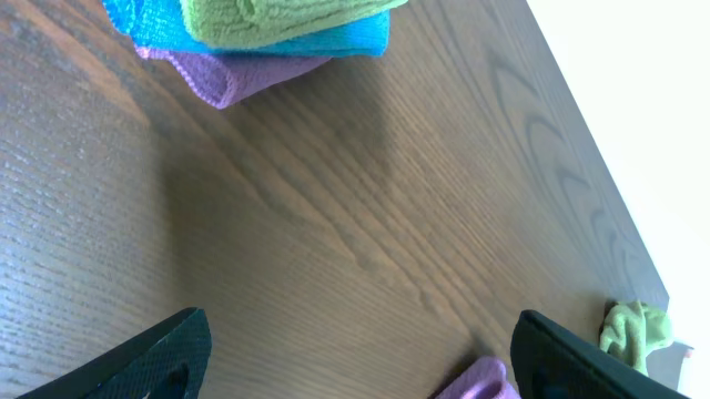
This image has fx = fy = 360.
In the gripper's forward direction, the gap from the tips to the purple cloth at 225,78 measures 11.8 cm.
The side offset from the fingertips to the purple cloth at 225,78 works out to 6.6 cm left.
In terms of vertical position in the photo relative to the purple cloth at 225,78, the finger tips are further down.
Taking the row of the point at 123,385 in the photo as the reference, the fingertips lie above it.
